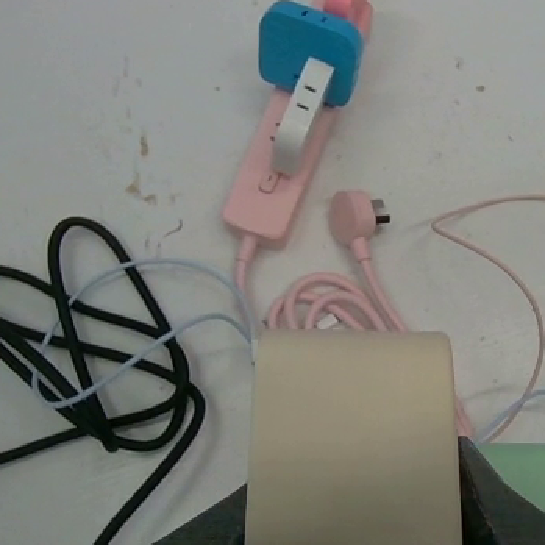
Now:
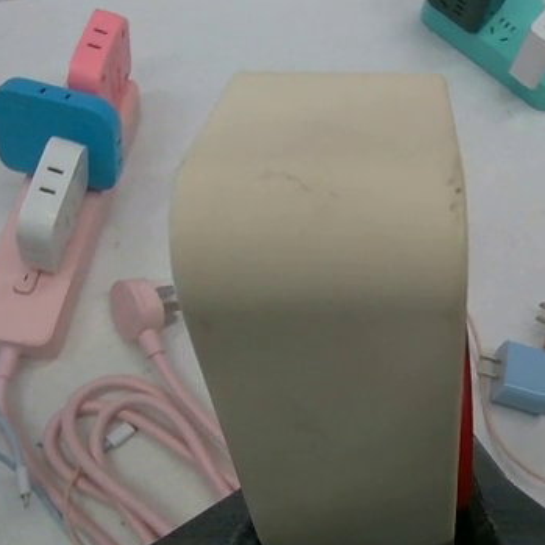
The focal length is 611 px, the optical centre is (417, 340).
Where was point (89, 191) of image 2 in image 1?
[325, 106]
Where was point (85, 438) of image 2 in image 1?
[300, 321]
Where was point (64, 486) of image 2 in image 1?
hidden
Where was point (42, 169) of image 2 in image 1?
[300, 87]
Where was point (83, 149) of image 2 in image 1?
[332, 70]
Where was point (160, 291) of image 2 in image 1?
[373, 203]
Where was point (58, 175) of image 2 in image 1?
[312, 93]
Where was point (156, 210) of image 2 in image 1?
[375, 127]
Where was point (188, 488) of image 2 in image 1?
hidden
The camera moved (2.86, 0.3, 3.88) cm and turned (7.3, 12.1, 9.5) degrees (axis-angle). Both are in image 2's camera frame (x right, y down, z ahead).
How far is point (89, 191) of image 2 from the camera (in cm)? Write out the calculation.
In image 1: (325, 106)
Lens distortion: small
Without the rotation = (325, 106) rotated by (-7.3, -12.1, -9.5) degrees = (161, 209)
Disparity in x = 161 − 89 = 72 px
Pixels from centre = 161 − 417 = -256 px
Depth = (focal length × move right − pixels from centre × move ahead) ÷ disparity = (611 × 2.86 − (-256) × 3.88) ÷ 72 = (1747.46 − (-993.28)) ÷ 72 = 2740.74 ÷ 72 = 38.1 cm
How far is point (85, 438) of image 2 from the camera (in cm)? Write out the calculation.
In image 1: (300, 321)
Lens distortion: small
Without the rotation = (300, 321) rotated by (-7.3, -12.1, -9.5) degrees = (163, 433)
Disparity in x = 163 − 85 = 78 px
Pixels from centre = 163 − 417 = -254 px
Depth = (focal length × move right − pixels from centre × move ahead) ÷ disparity = (611 × 2.86 − (-254) × 3.88) ÷ 78 = (1747.46 − (-985.52)) ÷ 78 = 2732.98 ÷ 78 = 35.0 cm
